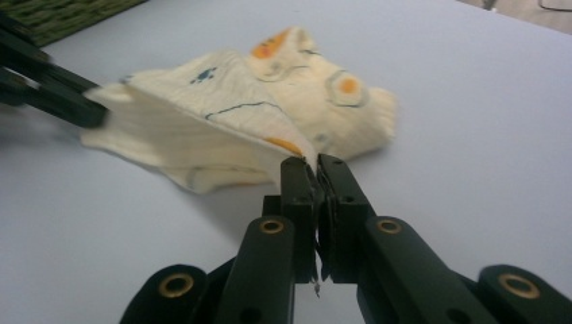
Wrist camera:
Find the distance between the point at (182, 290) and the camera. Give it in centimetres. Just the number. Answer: 5.5
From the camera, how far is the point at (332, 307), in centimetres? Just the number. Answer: 15.1
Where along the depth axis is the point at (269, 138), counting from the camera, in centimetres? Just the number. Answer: 14.2
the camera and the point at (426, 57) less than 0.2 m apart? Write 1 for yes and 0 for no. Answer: 0
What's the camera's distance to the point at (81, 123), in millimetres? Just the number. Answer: 203
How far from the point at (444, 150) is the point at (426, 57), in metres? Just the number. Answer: 0.109
